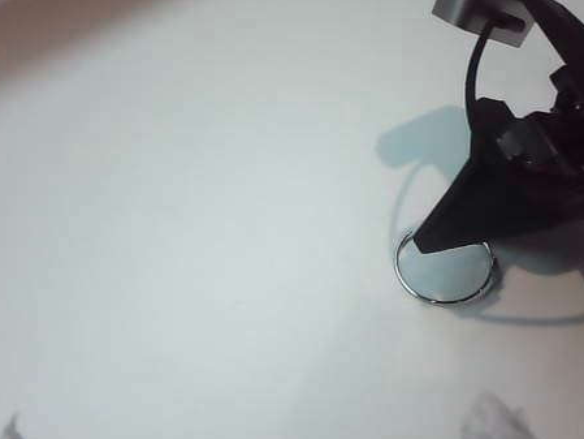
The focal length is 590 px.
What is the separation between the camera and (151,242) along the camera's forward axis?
343 millimetres

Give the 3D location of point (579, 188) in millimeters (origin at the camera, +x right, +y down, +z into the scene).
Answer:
(123, -13, 250)

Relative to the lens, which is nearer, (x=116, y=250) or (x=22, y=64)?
(x=116, y=250)

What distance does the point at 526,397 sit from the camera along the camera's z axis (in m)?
0.277

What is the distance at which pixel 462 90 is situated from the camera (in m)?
0.411

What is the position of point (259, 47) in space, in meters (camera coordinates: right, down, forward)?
(-0.024, -0.130, 0.449)

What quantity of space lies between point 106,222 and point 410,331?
0.188 meters

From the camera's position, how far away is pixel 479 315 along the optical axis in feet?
0.999

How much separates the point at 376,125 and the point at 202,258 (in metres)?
0.149

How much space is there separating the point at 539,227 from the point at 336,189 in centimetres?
12.8

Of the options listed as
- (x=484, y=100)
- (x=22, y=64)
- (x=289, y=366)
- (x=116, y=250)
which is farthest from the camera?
(x=22, y=64)

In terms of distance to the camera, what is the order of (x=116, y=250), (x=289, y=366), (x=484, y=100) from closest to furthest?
(x=484, y=100) → (x=289, y=366) → (x=116, y=250)

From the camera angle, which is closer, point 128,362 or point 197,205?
point 128,362

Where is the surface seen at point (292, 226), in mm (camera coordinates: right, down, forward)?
(0, 4, 346)

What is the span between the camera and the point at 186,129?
39.9cm

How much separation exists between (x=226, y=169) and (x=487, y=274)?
16.9cm

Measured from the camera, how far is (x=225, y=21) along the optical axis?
470 mm

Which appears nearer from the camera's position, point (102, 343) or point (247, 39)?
point (102, 343)

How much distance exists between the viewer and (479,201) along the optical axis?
0.271 m

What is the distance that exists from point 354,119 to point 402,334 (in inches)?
6.31

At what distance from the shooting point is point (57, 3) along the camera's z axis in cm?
49.4

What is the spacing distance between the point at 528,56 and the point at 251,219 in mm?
243

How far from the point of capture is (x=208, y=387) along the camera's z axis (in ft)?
0.947
